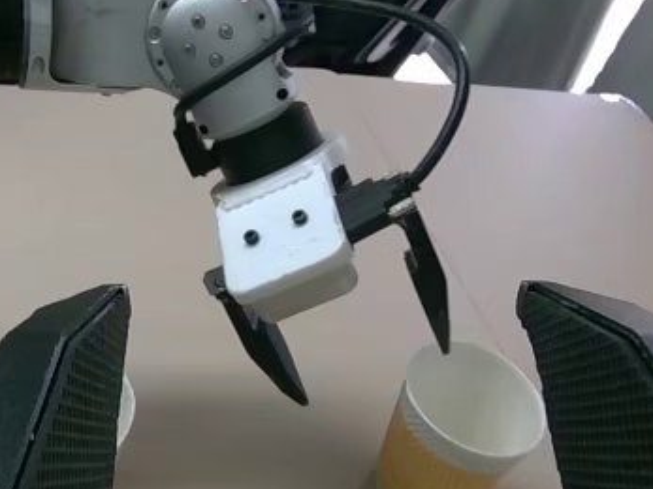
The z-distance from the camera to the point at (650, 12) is 116.4 centimetres.
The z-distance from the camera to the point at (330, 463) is 42.5 centimetres.
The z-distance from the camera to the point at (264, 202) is 28.5 centimetres.
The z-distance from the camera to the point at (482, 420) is 40.8 centimetres.
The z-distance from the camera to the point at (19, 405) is 6.8 centimetres.
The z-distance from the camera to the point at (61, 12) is 29.2 centimetres.
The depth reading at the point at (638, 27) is 118.0 centimetres.
